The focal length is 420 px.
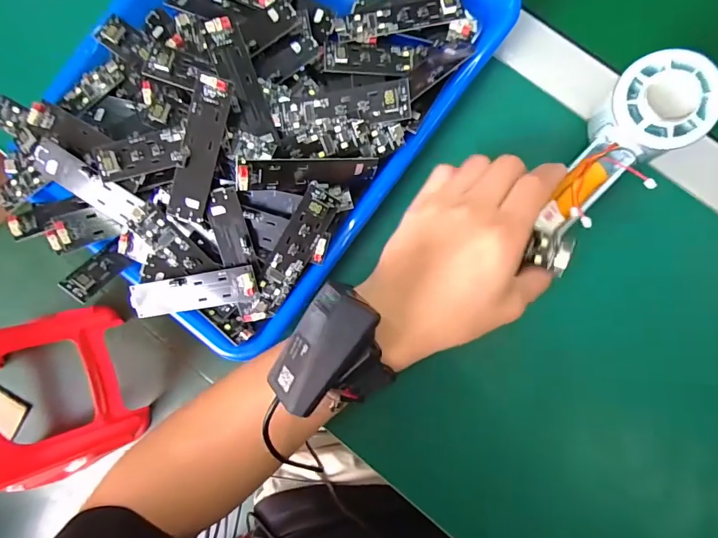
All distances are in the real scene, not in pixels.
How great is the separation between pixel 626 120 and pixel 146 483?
369mm

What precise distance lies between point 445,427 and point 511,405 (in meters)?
0.056

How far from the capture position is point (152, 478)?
26.1 centimetres

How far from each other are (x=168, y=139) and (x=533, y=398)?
327 mm

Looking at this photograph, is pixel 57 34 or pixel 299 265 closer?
pixel 299 265

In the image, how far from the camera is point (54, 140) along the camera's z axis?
0.929 feet

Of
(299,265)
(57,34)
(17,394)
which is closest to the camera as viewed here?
(299,265)

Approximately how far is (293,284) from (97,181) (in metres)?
0.147

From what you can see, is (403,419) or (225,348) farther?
(403,419)

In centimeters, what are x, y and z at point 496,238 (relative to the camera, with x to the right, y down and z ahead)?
(7.6, -1.7, 23.0)

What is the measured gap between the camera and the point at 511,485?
0.318 meters

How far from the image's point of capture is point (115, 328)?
3.427ft

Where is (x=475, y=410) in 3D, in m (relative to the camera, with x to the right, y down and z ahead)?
(0.093, 0.113, 0.331)

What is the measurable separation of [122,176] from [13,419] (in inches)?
44.85

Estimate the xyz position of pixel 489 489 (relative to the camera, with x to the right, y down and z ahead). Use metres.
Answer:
(0.100, 0.170, 0.320)

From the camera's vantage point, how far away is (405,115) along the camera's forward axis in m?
0.260

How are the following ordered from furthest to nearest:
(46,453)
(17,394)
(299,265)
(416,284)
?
(17,394) > (46,453) > (299,265) > (416,284)

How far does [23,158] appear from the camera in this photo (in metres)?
0.295

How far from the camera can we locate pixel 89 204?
282 millimetres

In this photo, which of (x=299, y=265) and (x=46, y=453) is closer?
(x=299, y=265)

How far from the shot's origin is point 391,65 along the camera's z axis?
304 millimetres

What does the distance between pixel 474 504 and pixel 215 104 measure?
336 mm

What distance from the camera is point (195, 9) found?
0.310 m
